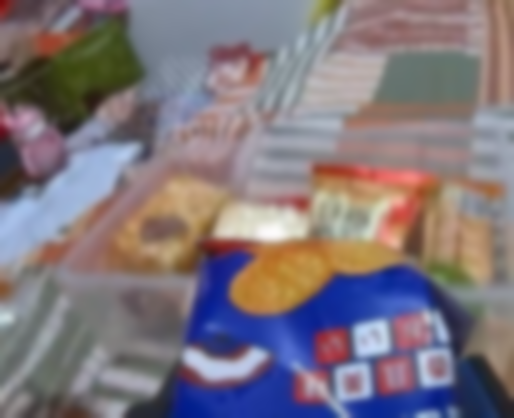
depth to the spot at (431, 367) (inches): 3.3
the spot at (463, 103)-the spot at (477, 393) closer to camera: spot at (477, 393)
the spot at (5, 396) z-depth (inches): 11.5
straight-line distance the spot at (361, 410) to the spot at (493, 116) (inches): 13.8
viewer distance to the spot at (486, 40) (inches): 17.7
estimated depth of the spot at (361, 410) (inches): 3.2
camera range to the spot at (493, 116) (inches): 13.8
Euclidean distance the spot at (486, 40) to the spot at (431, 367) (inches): 19.2
